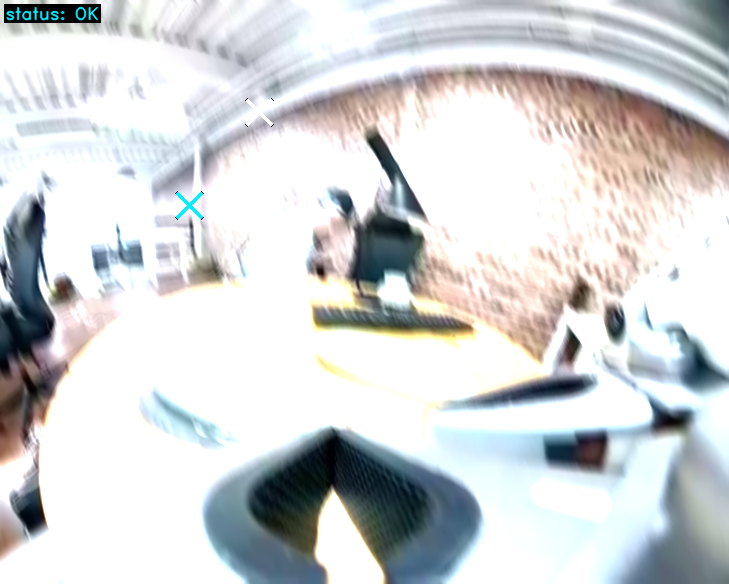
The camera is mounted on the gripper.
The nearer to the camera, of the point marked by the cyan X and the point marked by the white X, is the point marked by the white X.
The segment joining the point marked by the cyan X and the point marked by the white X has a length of 2.56 m.
